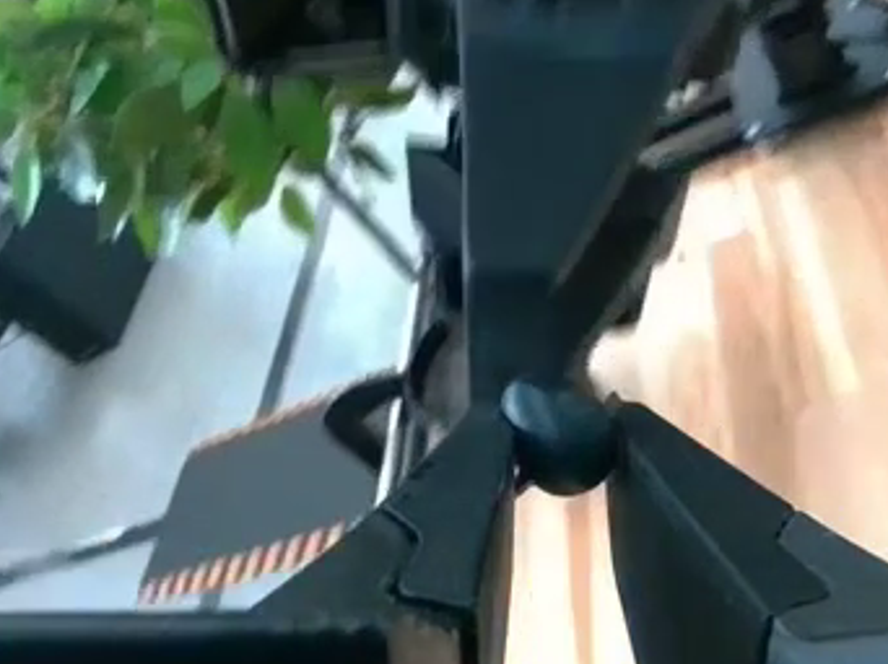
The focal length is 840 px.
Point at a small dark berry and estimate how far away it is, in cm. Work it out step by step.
Pixel: (562, 437)
Endpoints: (548, 490), (567, 388)
Size in the image = sqrt((567 - 548)^2 + (490 - 388)^2) = 104 px
Real size: about 1.2 cm
Depth = focal length * real size / size in the image = 840 * 1.2 / 104 = 9.7 cm
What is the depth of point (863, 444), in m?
0.472
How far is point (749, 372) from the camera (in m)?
0.548
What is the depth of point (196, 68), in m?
0.338
